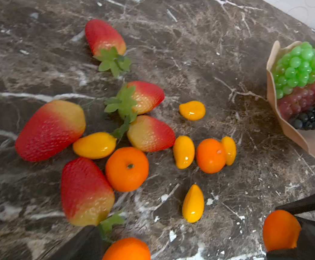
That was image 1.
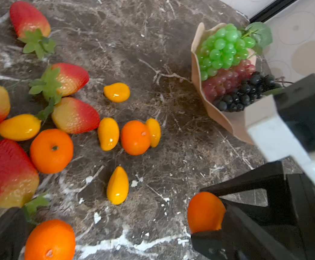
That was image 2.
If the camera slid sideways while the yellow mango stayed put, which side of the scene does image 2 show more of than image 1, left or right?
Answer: Right
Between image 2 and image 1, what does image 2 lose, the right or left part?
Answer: Left
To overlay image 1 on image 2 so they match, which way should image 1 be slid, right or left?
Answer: Left
